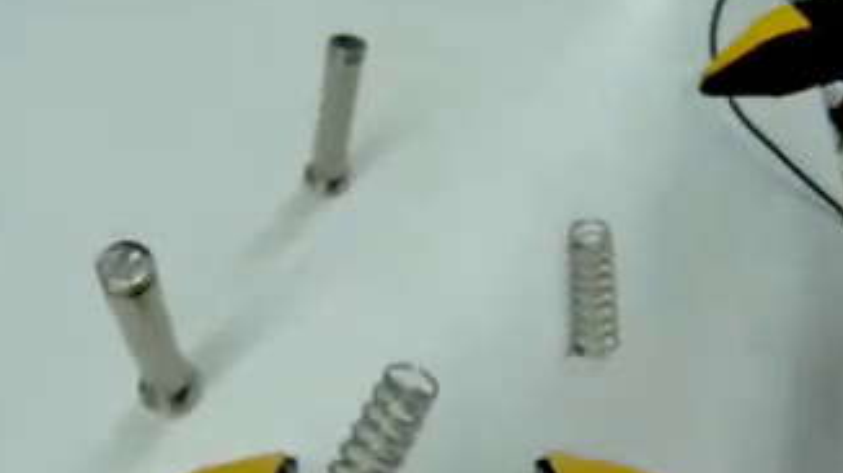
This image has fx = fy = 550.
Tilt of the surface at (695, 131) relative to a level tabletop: 0 degrees
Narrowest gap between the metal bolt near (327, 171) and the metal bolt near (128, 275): 3.2 inches
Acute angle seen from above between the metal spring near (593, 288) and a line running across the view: 88 degrees
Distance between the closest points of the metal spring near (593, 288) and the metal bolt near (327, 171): 3.2 inches
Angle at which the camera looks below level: 48 degrees
